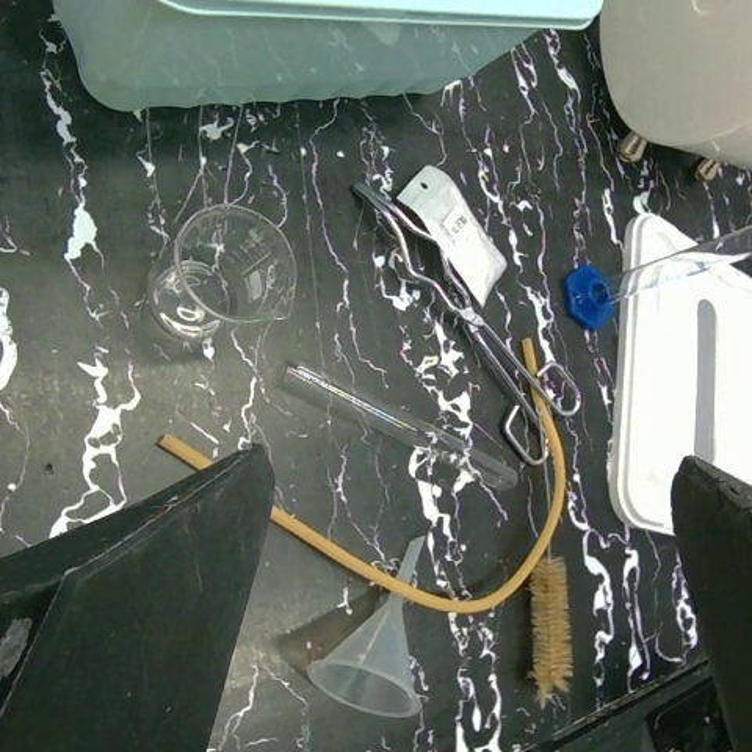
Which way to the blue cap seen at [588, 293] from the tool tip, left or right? right
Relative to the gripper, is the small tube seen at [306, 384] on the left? yes
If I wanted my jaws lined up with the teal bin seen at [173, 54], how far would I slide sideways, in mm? 134 millimeters left
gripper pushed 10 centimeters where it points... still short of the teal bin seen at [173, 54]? yes
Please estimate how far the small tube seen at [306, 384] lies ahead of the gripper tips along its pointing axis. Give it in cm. 17.5 centimeters
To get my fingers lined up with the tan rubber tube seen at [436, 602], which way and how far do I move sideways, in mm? 22 millimeters left
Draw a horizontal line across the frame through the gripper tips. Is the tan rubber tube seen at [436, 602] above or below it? below
